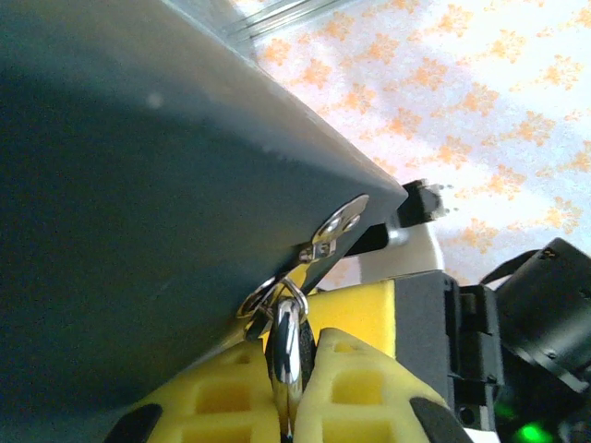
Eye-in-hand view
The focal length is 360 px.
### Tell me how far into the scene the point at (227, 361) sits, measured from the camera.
Somewhere near 3.0 inches.

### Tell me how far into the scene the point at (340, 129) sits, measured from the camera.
Somewhere near 26.0 inches.

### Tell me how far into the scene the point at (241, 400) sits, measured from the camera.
Somewhere near 2.7 inches.

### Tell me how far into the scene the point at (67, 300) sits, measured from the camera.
Somewhere near 1.8 inches.

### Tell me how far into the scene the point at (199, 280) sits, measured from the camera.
Somewhere near 2.4 inches.

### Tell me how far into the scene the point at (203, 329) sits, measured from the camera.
Somewhere near 3.0 inches.

